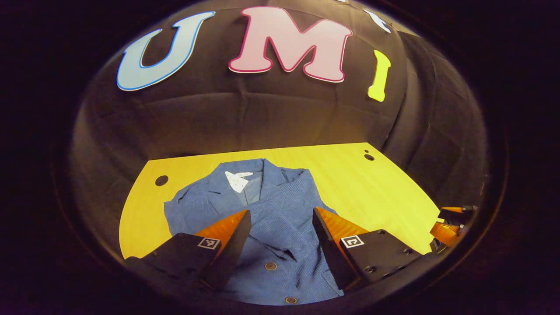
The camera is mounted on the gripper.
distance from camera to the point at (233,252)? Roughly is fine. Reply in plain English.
The depth of the point at (233,252) is 82 millimetres.
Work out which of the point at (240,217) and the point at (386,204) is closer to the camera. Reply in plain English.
In the comparison between the point at (240,217) and the point at (386,204), the closer to the camera is the point at (240,217).
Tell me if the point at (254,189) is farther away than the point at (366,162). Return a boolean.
False
